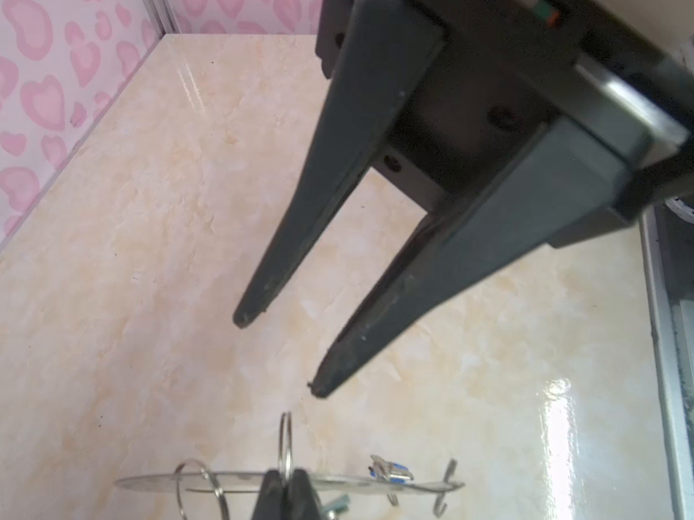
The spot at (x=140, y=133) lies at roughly 54 cm from the camera.
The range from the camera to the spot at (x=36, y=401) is 34 cm.
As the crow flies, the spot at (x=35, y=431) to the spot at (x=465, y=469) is 39 cm.
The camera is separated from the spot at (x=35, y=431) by 32 cm.
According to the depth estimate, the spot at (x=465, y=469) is 31 cm from the camera.
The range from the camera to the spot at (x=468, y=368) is 35 cm.
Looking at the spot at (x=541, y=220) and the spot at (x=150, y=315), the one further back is the spot at (x=150, y=315).
